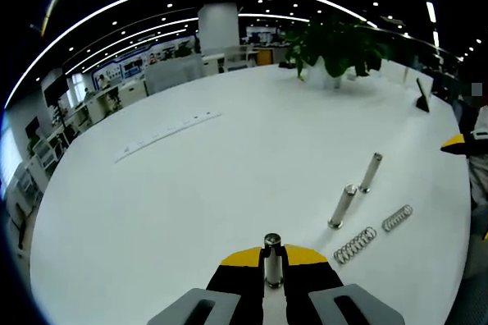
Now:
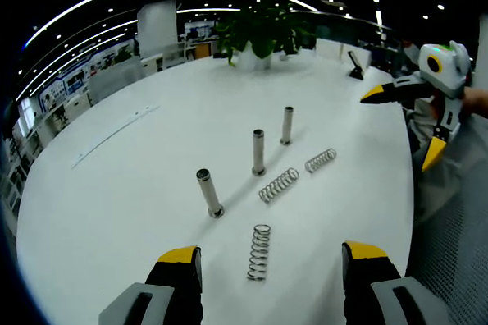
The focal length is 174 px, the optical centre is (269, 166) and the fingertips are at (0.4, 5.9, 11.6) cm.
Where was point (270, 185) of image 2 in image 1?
[347, 246]
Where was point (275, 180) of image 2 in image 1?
[352, 239]
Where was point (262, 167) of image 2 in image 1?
[340, 220]
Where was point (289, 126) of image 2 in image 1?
[372, 175]
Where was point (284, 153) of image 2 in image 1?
[361, 204]
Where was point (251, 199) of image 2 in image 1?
[324, 257]
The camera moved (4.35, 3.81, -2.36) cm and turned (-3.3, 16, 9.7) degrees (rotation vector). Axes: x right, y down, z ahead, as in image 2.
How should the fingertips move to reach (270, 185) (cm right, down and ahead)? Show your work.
Same point in image 1: (347, 246)
Lens distortion: too large to triangulate
Depth ≈ 19.9 cm
Right of the camera = (x - centre x) * depth / focal length = (270 - 269) * 19.9 / 174 = 0.1 cm
Down from the camera = (y - centre y) * depth / focal length = (185 - 166) * 19.9 / 174 = 2.2 cm
Offset = (right, down, depth) - fingertips = (0.1, 2.2, 19.9) - (0.4, 5.9, 11.6) = (-0.3, -3.7, 8.3) cm
Between the fingers? no
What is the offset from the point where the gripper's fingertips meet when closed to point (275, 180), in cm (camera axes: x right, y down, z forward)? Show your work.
Same point in image 1: (352, 239)
Lens distortion: too large to triangulate
Depth ≈ 20.1 cm
Right of the camera = (x - centre x) * depth / focal length = (275 - 269) * 20.1 / 174 = 0.7 cm
Down from the camera = (y - centre y) * depth / focal length = (180 - 166) * 20.1 / 174 = 1.6 cm
Offset = (right, down, depth) - fingertips = (0.7, 1.6, 20.1) - (0.4, 5.9, 11.6) = (0.3, -4.3, 8.5) cm
Between the fingers? no
